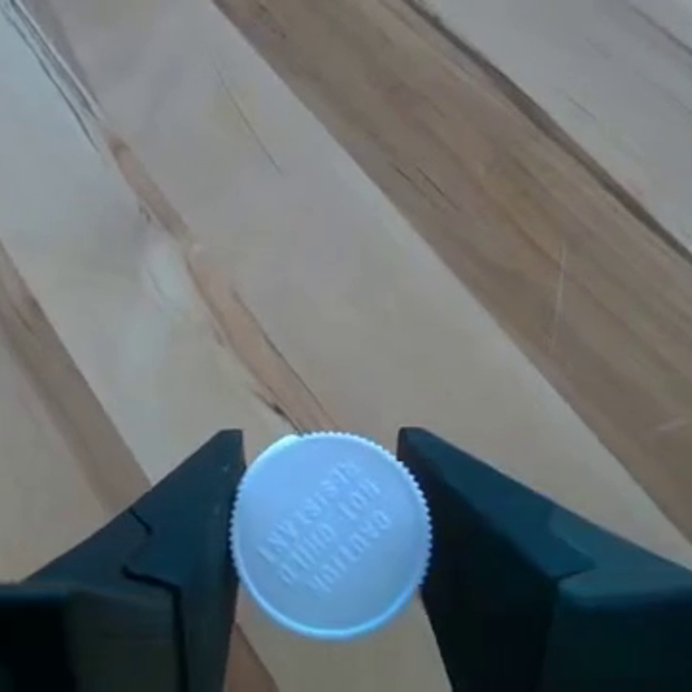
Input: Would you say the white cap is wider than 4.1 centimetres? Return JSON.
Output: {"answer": false}
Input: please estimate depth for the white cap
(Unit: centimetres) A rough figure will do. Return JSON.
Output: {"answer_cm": 8}
